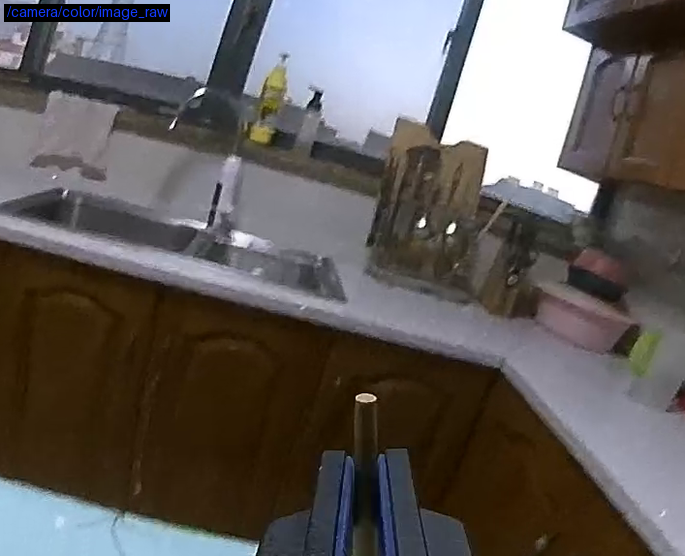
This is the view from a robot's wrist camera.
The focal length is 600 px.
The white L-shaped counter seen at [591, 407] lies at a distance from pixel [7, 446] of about 1.24 meters.
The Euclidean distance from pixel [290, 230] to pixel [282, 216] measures 0.04 meters.
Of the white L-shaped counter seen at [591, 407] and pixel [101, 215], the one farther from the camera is pixel [101, 215].
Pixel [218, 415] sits 1.19 meters from the camera.
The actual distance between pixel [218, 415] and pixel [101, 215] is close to 0.60 meters.
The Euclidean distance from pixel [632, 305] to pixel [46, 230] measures 1.58 meters.
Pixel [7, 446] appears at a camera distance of 1.17 meters.
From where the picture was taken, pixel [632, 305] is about 1.65 meters away.
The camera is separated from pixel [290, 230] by 1.66 meters.
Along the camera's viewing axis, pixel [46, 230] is 1.11 meters out.
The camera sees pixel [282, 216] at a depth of 1.65 meters.
